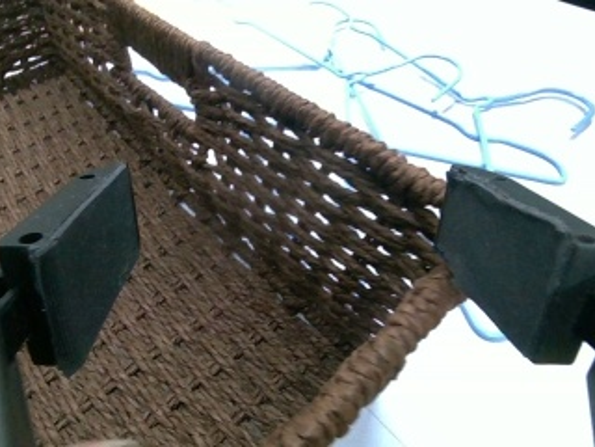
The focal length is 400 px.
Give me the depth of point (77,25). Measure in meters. 0.266 meters.
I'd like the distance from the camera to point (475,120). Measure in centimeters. 35.0 centimeters.
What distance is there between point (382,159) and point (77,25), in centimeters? 25.5 centimeters.
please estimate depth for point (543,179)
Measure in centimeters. 30.7 centimeters.
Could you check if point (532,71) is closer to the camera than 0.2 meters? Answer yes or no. No.
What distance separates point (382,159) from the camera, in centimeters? 13.1 centimeters.
